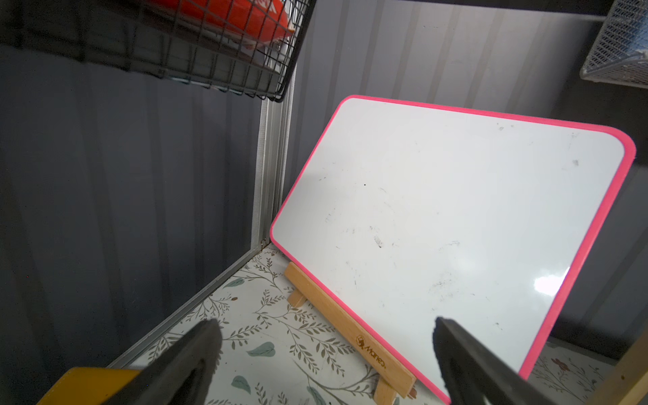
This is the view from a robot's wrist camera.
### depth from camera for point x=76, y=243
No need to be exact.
0.20 m.

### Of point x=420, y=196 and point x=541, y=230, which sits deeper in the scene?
Point x=420, y=196.

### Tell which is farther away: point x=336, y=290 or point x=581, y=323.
Point x=581, y=323.

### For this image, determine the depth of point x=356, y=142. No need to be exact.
0.35 m.

